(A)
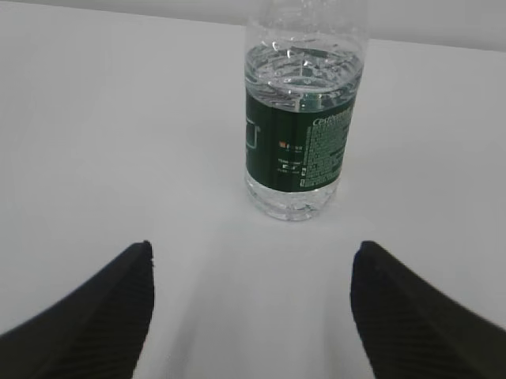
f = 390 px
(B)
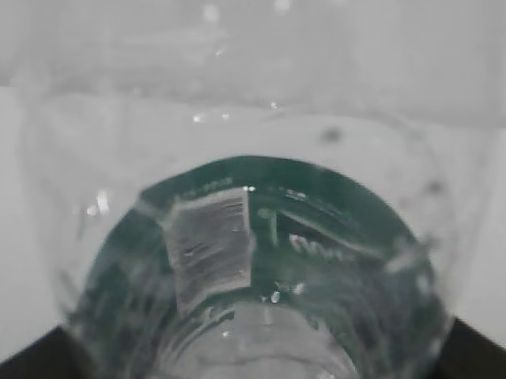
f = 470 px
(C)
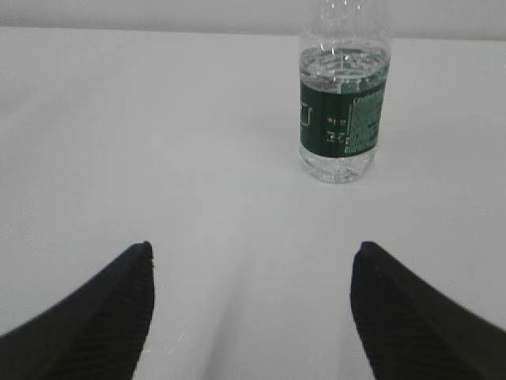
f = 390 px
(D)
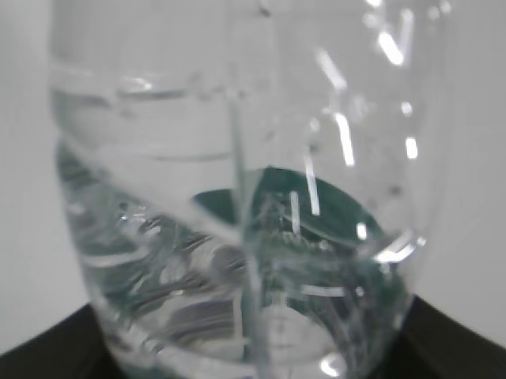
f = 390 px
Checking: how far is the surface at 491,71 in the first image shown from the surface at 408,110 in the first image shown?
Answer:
That's roughly 12.8 centimeters.
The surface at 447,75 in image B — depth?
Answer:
Depth: 33.1 centimeters.
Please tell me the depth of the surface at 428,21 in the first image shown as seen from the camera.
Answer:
Estimated at 44.4 centimeters.
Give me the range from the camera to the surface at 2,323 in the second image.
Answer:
19.4 centimeters or so.
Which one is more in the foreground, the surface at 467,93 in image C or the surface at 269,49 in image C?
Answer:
It's the surface at 467,93 in image C.
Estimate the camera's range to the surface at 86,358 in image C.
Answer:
The camera is 7.4 centimeters from the surface at 86,358 in image C.
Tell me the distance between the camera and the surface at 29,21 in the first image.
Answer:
Roughly 45.1 centimeters.
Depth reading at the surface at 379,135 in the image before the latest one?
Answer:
That's 34.8 centimeters.
